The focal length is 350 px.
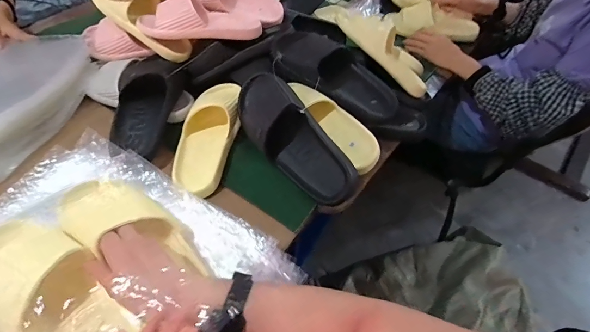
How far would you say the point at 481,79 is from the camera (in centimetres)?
86.7

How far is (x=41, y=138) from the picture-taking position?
0.660 m

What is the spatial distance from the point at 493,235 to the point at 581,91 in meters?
0.958

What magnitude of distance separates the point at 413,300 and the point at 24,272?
98.9cm

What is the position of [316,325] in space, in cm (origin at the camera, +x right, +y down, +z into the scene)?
(2.4, 17.5, 38.1)

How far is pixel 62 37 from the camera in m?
0.778

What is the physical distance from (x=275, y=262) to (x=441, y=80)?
26.63 inches

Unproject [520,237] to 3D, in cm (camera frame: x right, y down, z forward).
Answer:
(98.8, 31.2, 152.5)

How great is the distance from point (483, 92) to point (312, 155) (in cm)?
55.2

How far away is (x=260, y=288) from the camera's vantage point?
0.382 m

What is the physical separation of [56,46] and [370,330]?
2.793 ft

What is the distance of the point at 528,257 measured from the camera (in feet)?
4.752

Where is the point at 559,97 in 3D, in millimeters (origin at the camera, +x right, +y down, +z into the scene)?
(557, -144, 732)

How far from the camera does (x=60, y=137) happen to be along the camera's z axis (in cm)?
66.7

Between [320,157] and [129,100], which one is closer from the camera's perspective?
[320,157]

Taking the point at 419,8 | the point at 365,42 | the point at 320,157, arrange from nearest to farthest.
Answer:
1. the point at 320,157
2. the point at 365,42
3. the point at 419,8

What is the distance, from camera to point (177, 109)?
70.0 centimetres

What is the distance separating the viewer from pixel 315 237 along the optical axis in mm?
1487

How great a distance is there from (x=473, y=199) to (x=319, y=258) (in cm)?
73.8

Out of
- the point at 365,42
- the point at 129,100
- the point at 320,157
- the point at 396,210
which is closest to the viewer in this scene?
the point at 320,157

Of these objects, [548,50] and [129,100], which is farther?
[548,50]

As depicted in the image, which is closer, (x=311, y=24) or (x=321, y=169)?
(x=321, y=169)

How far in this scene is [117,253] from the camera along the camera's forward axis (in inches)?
15.59
